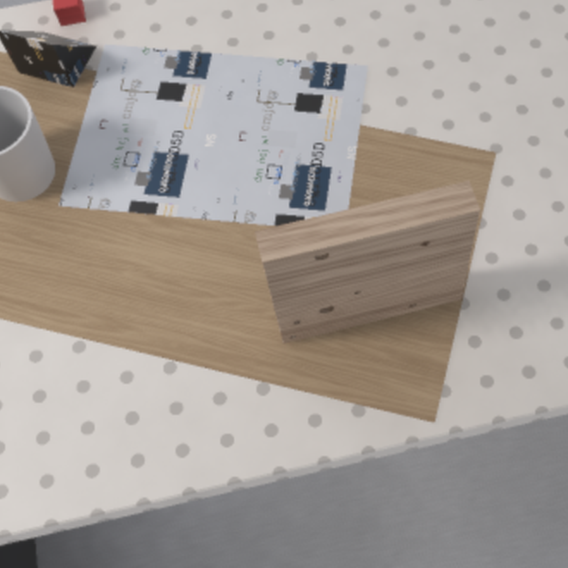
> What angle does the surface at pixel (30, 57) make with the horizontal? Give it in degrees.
90°
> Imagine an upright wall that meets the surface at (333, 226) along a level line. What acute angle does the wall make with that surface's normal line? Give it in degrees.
0°
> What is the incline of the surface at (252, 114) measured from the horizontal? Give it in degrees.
0°
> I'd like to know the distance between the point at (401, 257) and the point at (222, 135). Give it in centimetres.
30.5 centimeters
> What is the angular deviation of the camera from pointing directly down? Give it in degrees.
26°
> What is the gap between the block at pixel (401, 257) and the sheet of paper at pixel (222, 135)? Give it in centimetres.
7.3 centimeters
